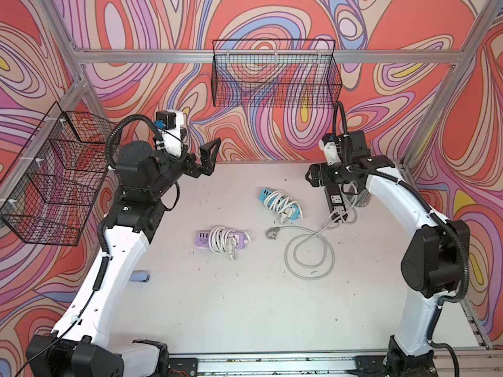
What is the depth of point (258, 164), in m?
1.25
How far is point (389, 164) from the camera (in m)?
0.66
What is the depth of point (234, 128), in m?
1.15
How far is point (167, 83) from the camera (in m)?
1.00
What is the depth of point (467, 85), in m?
0.92
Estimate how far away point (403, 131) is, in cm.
116.1
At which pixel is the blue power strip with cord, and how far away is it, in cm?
(288, 210), 99.6 cm
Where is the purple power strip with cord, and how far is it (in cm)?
(220, 239), 92.5 cm
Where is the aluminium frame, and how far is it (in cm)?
(457, 56), 91.0 cm
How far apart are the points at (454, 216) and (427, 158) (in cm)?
25.5
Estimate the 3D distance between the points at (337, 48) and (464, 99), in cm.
44.6
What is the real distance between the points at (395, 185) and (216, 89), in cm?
59.2
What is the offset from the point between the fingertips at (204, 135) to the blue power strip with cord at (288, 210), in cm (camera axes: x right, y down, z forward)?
23.2, 19.2, 31.0
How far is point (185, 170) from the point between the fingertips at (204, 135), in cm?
11.0
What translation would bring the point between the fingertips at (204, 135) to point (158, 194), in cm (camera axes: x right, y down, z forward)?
-7.0, 13.5, -11.2
